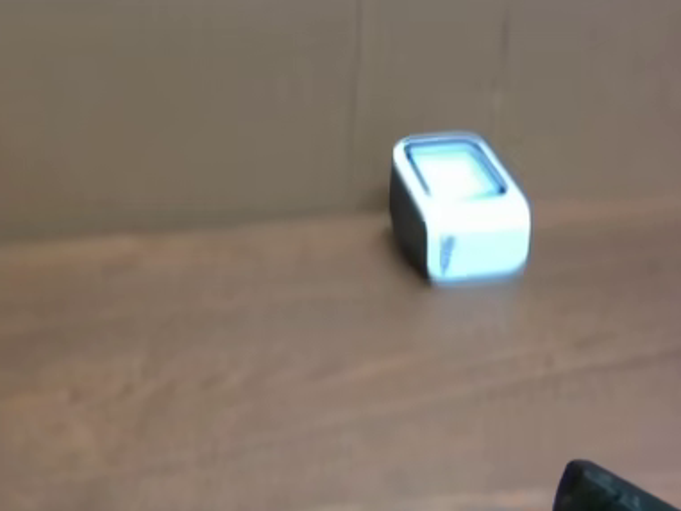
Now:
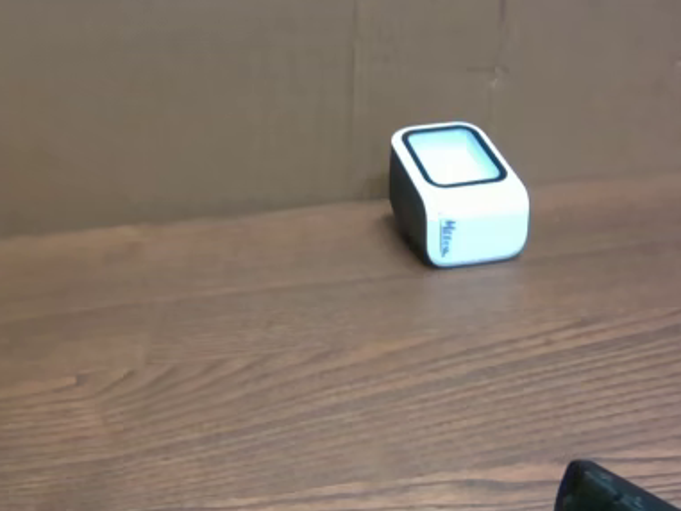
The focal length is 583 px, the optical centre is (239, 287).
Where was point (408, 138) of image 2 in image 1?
[410, 150]
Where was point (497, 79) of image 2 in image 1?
[499, 95]
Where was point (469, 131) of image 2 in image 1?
[471, 144]
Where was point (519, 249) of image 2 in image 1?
[519, 267]
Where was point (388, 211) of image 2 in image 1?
[388, 225]
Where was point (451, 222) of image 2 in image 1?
[452, 238]
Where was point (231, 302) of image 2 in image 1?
[229, 316]
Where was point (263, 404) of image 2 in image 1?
[261, 423]
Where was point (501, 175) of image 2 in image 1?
[503, 191]
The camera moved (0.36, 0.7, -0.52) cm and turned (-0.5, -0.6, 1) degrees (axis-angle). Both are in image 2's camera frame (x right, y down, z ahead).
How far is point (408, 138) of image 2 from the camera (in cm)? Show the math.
In image 1: (410, 150)
Lens distortion: small
Without the rotation = (410, 150) rotated by (0.5, 0.6, -1) degrees = (415, 141)
Shift in x = 415 − 408 = 7 px, too small to triangulate
Depth ≈ 52.7 cm
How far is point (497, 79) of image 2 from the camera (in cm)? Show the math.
In image 1: (499, 95)
Lens distortion: small
Without the rotation = (499, 95) rotated by (0.5, 0.6, -1) degrees = (504, 84)
Shift in x = 504 − 497 = 7 px, too small to triangulate
Depth ≈ 58.5 cm
